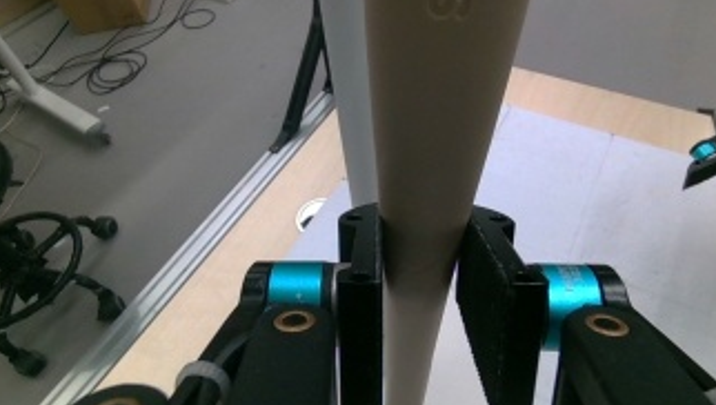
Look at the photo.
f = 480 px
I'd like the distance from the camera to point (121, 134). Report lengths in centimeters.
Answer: 160.1
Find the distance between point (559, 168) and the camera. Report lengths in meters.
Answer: 0.533
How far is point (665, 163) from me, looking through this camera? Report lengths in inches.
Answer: 20.6
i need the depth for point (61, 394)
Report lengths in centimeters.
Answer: 108.1
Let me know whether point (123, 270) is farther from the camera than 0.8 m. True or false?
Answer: true
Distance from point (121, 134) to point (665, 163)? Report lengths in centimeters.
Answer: 156.1
